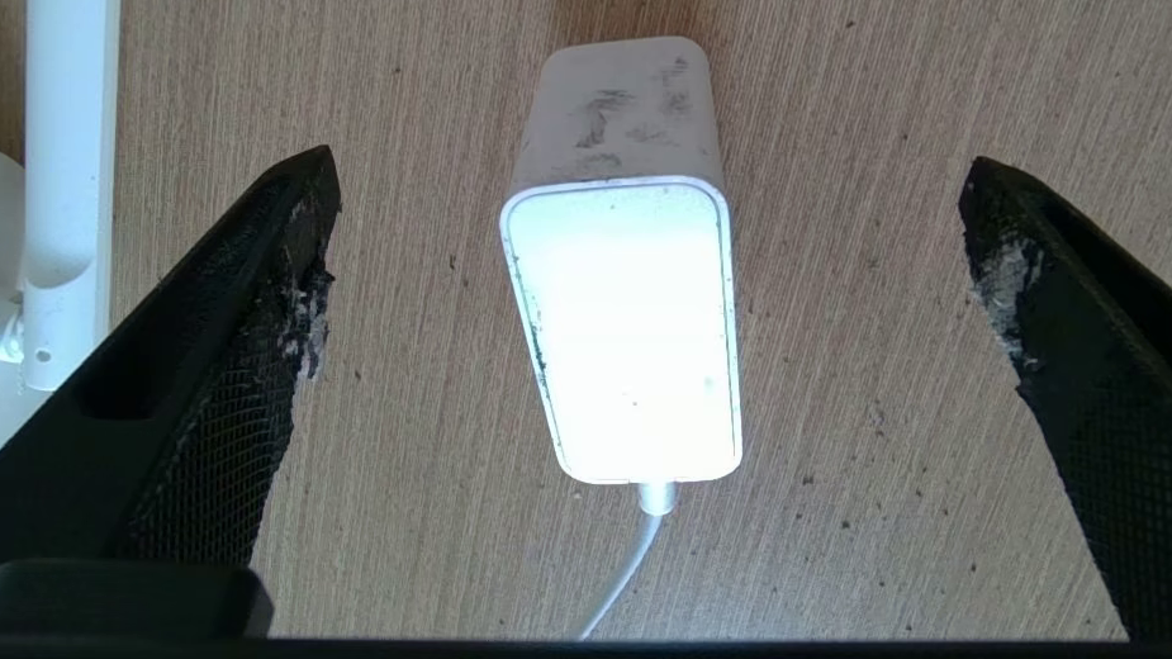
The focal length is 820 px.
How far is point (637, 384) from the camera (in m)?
0.12
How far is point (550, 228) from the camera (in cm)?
10.4
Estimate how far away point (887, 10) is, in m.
0.14
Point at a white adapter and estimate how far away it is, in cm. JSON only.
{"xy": [617, 249], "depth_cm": 10.5}
